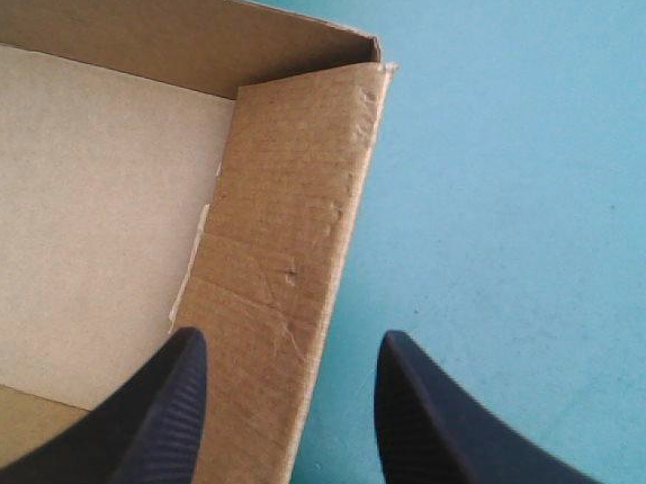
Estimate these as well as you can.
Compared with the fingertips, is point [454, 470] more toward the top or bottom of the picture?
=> Point [454, 470] is nearer the bottom of the picture than the fingertips.
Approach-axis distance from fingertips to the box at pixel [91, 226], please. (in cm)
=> Approx. 17 centimeters.
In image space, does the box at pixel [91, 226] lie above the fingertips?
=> Yes.
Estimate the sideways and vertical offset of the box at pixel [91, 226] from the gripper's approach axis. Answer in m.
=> You'd move 0.10 meters to the left and 0.03 meters down.
